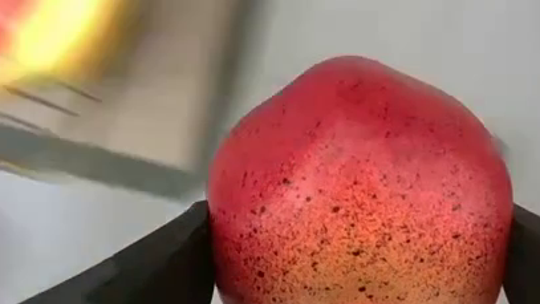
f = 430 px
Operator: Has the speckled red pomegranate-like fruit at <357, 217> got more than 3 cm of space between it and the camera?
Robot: yes
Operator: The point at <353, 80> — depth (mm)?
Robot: 90 mm
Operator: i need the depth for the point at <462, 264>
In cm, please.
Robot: 7.9 cm
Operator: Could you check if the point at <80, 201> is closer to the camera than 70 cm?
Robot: yes
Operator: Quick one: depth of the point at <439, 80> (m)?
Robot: 0.293 m
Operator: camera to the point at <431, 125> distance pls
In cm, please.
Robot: 8.4 cm
